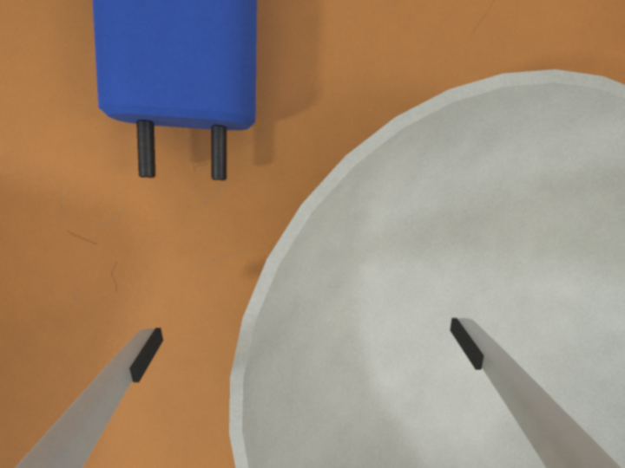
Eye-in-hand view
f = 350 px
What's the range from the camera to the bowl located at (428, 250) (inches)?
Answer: Roughly 5.0 in.
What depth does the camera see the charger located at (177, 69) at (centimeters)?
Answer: Roughly 8.2 cm from the viewpoint.
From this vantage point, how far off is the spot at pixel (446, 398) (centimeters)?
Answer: Somewhere near 13.8 cm.
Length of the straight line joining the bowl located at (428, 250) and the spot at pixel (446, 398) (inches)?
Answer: About 2.4 in.
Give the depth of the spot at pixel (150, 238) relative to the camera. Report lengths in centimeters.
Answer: The depth is 11.0 cm.
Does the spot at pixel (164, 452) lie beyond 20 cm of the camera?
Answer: nope
